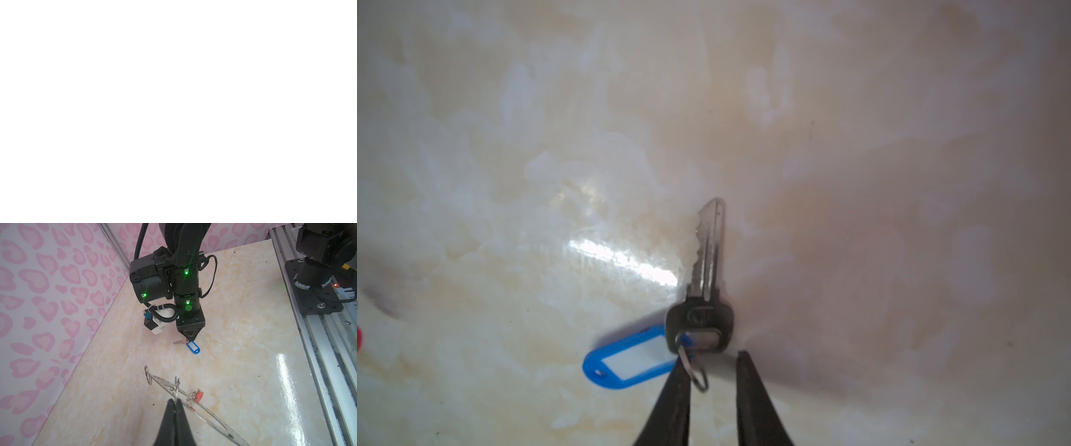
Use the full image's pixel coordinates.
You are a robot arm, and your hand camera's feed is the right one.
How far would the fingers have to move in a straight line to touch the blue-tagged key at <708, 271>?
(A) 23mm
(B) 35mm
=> B
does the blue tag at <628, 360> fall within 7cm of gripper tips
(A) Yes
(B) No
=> A
